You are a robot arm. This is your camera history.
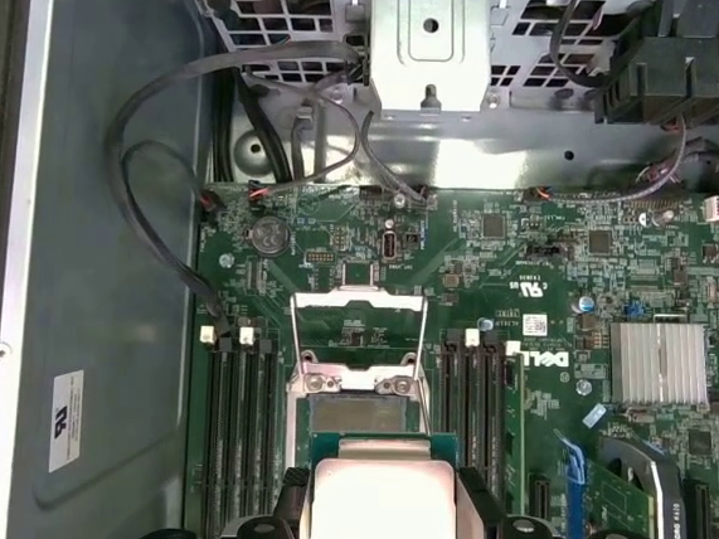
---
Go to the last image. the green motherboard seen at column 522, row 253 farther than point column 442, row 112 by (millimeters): 72
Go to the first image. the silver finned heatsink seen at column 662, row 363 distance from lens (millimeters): 255
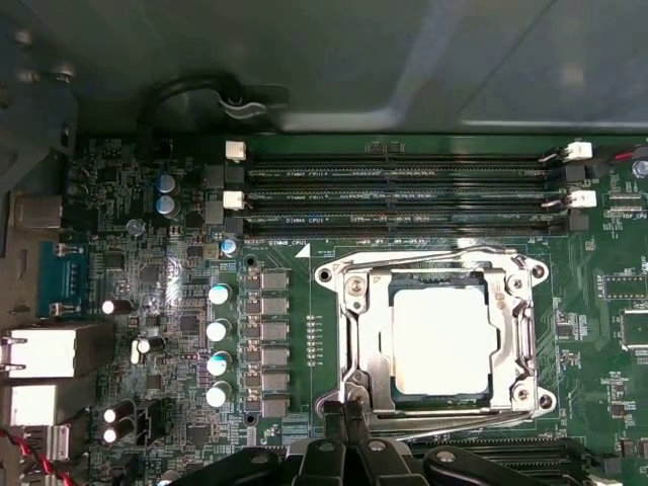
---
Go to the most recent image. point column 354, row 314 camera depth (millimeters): 167
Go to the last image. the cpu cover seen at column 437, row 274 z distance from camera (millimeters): 170
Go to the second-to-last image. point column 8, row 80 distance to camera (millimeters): 128
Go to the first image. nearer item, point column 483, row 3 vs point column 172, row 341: point column 483, row 3
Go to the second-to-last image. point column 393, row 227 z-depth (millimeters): 266
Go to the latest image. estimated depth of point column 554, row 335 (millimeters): 174
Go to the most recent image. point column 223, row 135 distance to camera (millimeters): 178
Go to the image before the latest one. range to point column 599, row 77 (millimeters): 249
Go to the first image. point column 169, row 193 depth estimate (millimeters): 239
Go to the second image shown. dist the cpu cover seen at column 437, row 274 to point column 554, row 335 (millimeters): 59
